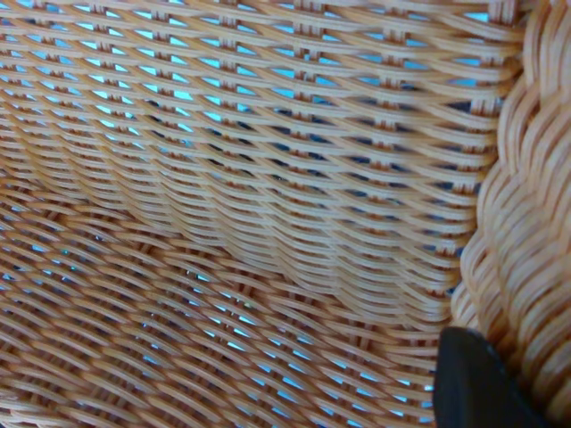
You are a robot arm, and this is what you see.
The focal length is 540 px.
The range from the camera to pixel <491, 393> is 9.4 centimetres.
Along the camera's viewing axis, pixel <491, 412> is 8.9 centimetres out.
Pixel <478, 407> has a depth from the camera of 9.1 centimetres.
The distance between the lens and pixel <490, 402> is 9.2 centimetres.
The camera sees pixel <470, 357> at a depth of 10.6 centimetres.
